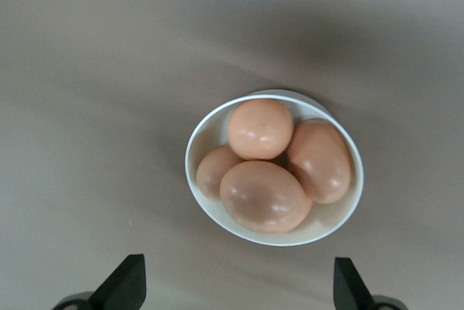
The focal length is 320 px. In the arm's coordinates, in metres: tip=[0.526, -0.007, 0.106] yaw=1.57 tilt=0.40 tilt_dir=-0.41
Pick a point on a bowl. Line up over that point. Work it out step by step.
Bowl: at (336, 223)
Spot straight below the gripper: (253, 220)
Gap right in the picture ≈ 0.052 m
Gap up in the picture ≈ -0.023 m
Picture right, in the arm's axes = (cos(yaw), sin(yaw)) = (cos(1.57), sin(1.57)) = (0.001, 1.000)
Picture up, in the arm's axes = (-sin(yaw), cos(yaw)) = (-1.000, 0.001)
Move = gap right · picture right + gap up · picture up = 0.052 · (0.001, 1.000) + (-0.023) · (-1.000, 0.001) = (0.023, 0.052) m
Goal = tip + move = (0.526, -0.007) + (0.023, 0.052) = (0.549, 0.045) m
Distance to move = √(0.023² + 0.052²) = 0.057 m
Lined up before the move (within 0.02 m)? 0.057 ≥ 0.02, so no
